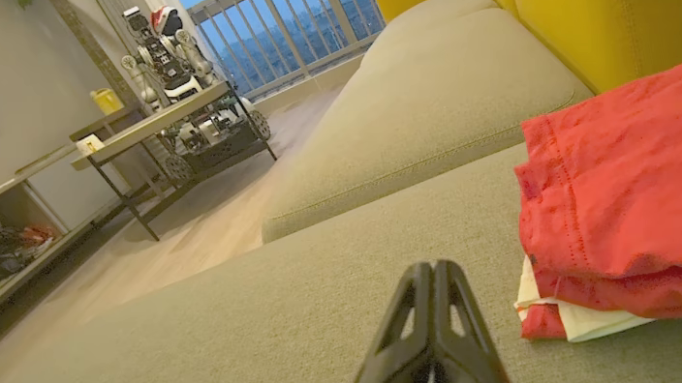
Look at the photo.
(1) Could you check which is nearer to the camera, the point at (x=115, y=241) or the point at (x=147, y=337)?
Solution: point at (x=147, y=337)
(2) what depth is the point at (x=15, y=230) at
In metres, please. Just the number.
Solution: 2.34
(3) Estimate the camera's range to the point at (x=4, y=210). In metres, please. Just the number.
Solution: 2.34
